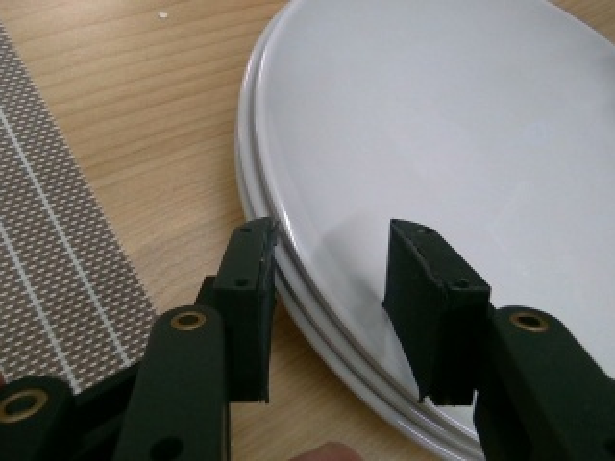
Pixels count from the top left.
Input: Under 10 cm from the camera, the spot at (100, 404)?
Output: yes
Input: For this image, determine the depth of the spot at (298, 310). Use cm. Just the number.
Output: 10
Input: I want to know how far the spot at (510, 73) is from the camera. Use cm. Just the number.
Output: 20
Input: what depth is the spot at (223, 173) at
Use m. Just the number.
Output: 0.14
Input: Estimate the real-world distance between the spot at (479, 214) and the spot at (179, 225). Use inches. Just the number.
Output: 4
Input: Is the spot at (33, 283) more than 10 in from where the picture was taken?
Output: no
